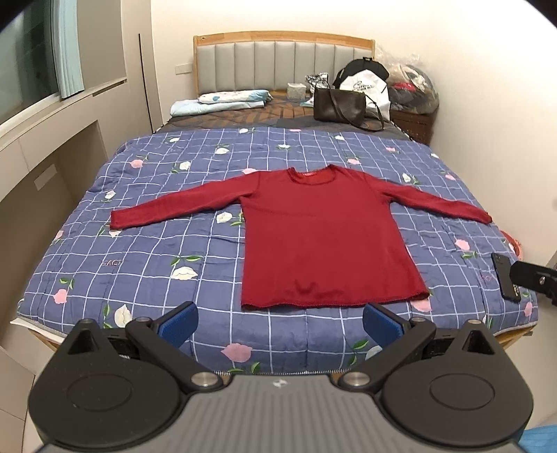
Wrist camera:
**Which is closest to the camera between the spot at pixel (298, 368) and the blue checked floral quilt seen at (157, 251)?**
spot at pixel (298, 368)

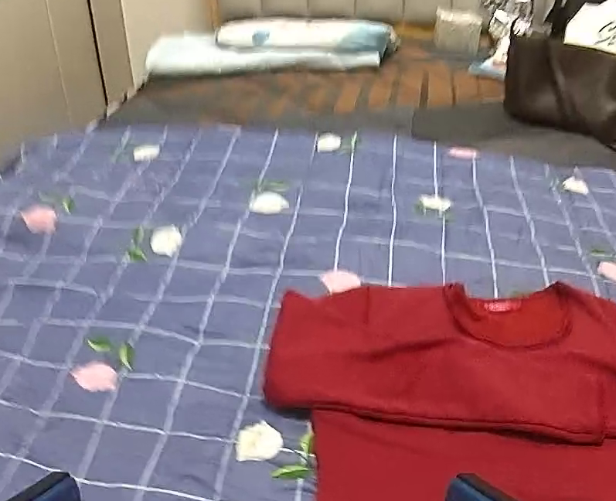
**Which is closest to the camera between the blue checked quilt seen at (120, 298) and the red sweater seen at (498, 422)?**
red sweater

